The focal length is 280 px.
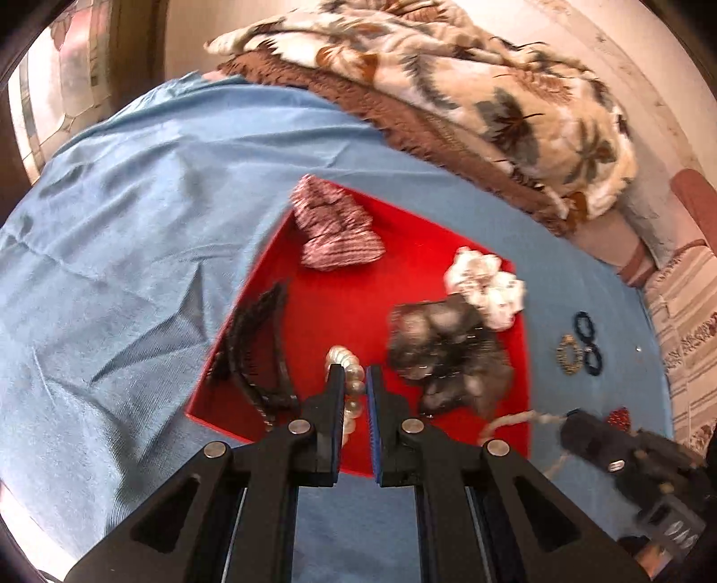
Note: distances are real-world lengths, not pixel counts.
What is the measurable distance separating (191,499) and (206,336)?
0.475 feet

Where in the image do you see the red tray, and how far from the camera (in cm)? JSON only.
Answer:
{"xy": [430, 251], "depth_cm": 28.8}

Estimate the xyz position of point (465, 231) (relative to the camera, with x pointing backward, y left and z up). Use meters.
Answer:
(-0.341, -0.146, 0.091)

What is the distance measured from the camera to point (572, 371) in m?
0.269

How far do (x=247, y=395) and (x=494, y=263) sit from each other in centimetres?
25.1

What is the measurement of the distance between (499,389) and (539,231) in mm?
424

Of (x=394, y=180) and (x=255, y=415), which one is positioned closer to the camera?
(x=255, y=415)

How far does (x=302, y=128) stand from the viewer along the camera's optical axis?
0.351 m

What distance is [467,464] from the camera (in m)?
0.064

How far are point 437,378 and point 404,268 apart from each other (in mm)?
123

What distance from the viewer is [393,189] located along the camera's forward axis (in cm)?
33.8

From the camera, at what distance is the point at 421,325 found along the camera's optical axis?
0.590ft

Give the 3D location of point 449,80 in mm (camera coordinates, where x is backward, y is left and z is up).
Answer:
(-320, -150, 355)

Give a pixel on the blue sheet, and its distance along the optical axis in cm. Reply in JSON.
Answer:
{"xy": [135, 224], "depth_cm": 20.1}

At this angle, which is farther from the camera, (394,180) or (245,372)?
(394,180)

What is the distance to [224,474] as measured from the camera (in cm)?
5.6

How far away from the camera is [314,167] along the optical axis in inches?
12.44

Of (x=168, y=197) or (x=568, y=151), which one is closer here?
(x=168, y=197)

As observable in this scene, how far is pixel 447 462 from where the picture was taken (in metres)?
0.060
